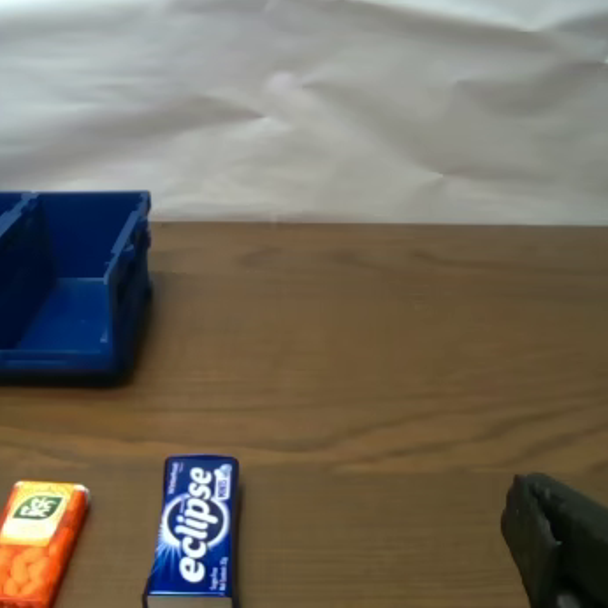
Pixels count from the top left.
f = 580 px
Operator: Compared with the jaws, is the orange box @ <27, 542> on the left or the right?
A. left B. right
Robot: A.
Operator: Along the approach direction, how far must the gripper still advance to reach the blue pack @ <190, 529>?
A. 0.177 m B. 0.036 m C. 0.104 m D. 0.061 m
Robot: C.
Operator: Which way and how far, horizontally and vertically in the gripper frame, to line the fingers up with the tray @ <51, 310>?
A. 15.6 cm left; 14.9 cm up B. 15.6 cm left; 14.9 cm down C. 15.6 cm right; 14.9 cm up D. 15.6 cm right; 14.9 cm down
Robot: B.
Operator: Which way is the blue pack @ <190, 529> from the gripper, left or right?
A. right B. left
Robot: B.
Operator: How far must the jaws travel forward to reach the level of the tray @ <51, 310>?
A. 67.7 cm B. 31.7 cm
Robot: B.
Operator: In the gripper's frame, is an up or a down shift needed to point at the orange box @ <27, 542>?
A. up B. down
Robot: B.
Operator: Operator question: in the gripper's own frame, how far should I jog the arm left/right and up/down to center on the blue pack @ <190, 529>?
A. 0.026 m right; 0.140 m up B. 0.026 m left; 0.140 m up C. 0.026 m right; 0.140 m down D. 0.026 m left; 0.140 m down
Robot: D.
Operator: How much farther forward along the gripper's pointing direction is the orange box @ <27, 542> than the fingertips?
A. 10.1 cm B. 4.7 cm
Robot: A.
